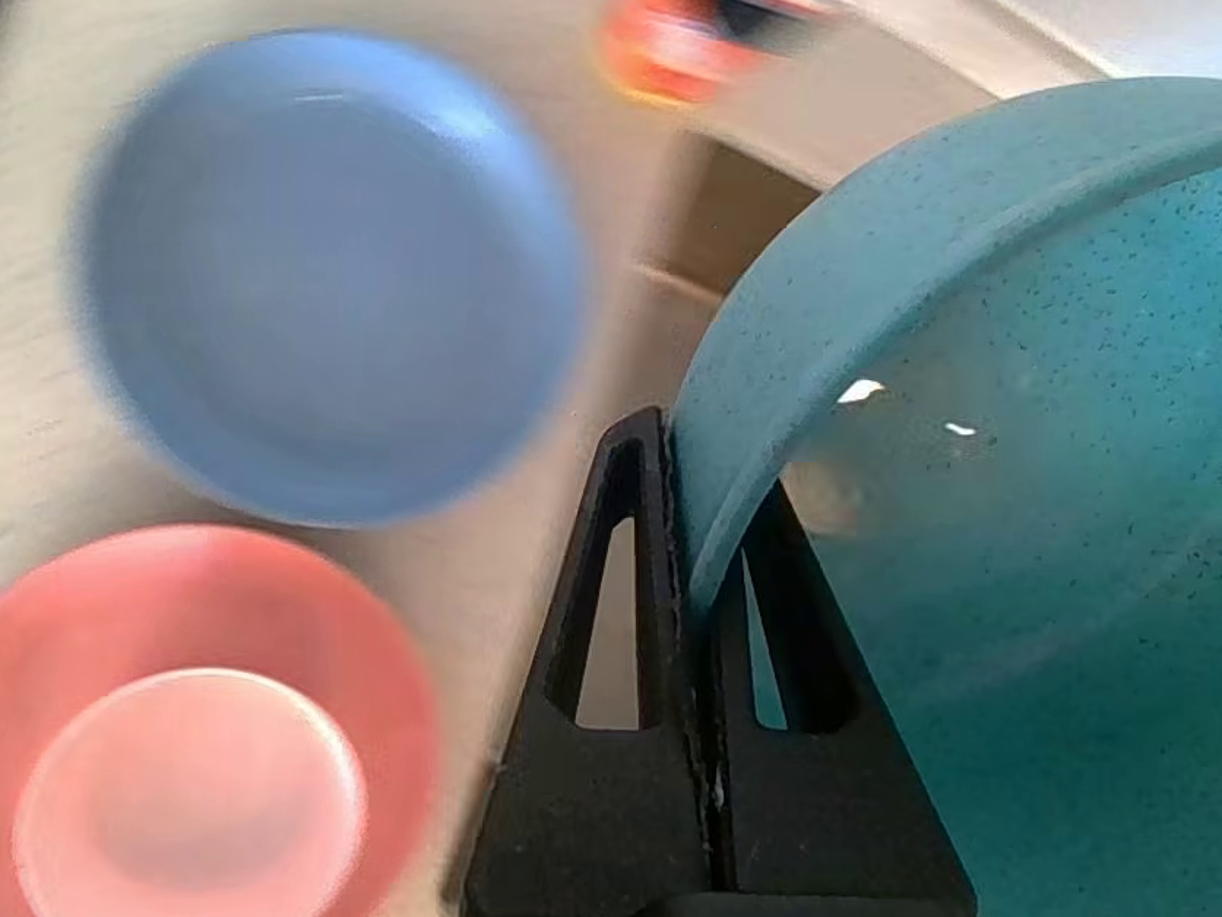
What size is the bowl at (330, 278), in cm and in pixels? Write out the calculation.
Real span ≈ 20.0 cm
Edge pixels: (82, 278), (583, 278)
Apparent span = 583 − 82 = 501 px
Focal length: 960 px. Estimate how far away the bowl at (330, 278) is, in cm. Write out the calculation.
Distance = focal length × real span ÷ apparent span = 960 × 20.0 ÷ 501 = 38.3 cm
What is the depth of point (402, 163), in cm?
41.0
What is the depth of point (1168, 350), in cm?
14.6
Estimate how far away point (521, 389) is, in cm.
42.2
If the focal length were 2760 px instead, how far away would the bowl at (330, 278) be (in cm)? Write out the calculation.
Distance = focal length × real span ÷ apparent span = 2760 × 20.0 ÷ 501 = 110.2 cm
